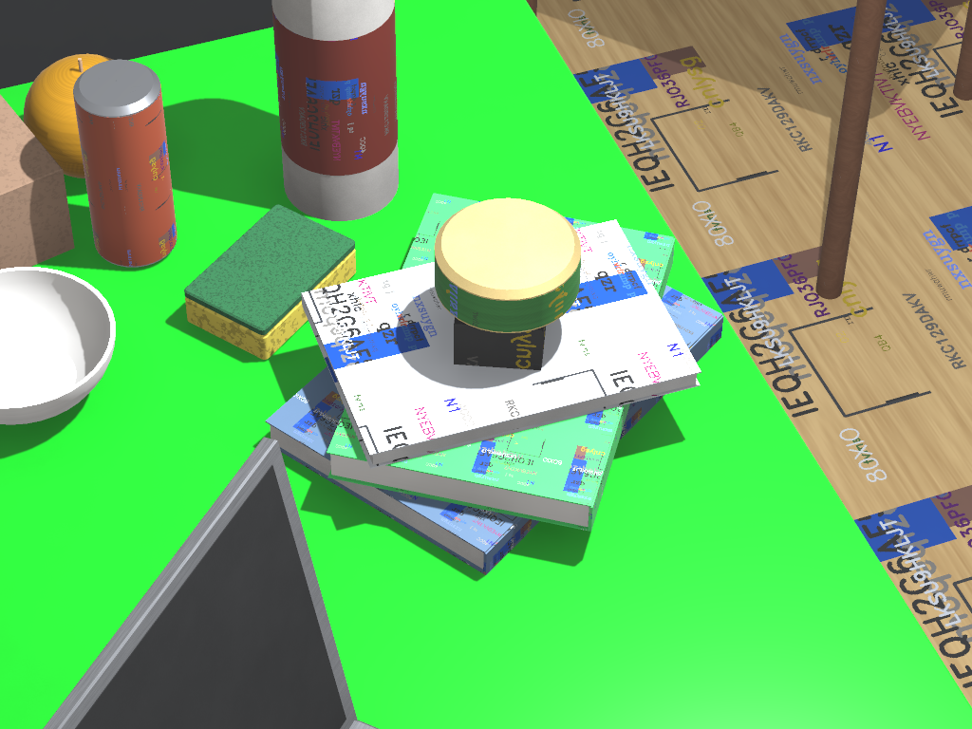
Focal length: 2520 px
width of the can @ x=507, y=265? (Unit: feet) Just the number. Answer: 0.3
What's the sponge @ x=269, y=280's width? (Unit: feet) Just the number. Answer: 0.2
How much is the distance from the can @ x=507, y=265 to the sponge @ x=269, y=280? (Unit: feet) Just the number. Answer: 0.6
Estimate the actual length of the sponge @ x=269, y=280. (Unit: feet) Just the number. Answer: 0.3
